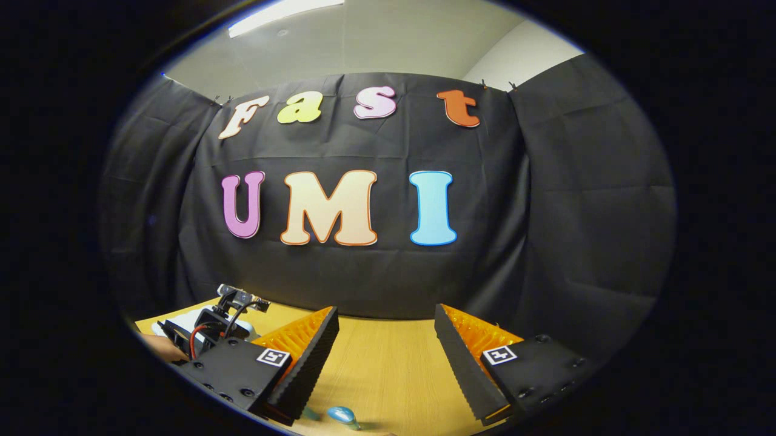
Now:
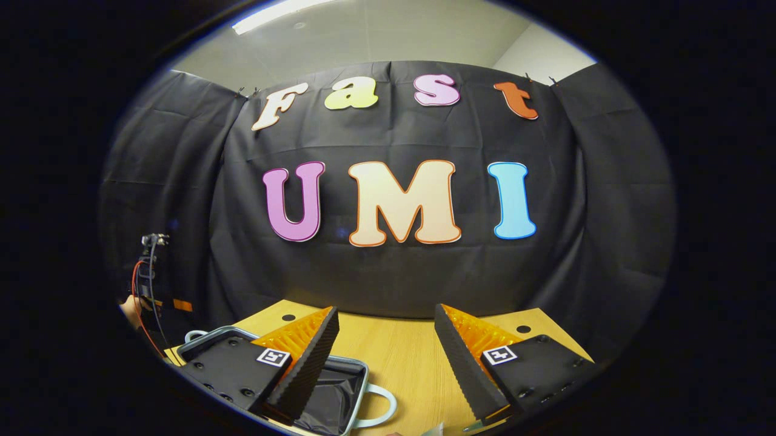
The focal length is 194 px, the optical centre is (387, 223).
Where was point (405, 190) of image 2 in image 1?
[328, 197]
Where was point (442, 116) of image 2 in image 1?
[375, 128]
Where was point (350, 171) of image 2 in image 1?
[286, 179]
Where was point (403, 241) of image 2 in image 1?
[324, 241]
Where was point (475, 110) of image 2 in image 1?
[408, 121]
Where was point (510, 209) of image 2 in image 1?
[428, 216]
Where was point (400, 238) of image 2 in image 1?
[321, 239]
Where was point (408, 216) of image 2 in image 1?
[329, 220]
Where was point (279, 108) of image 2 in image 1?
[242, 119]
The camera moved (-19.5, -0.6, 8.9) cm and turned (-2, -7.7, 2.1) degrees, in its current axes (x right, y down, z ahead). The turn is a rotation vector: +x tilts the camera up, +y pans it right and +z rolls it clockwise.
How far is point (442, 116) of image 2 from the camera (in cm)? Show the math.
Same point in image 1: (375, 128)
Lens distortion: too large to triangulate
Depth ≈ 65.2 cm
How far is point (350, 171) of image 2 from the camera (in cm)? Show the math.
Same point in image 1: (286, 179)
Lens distortion: too large to triangulate
Depth ≈ 66.6 cm
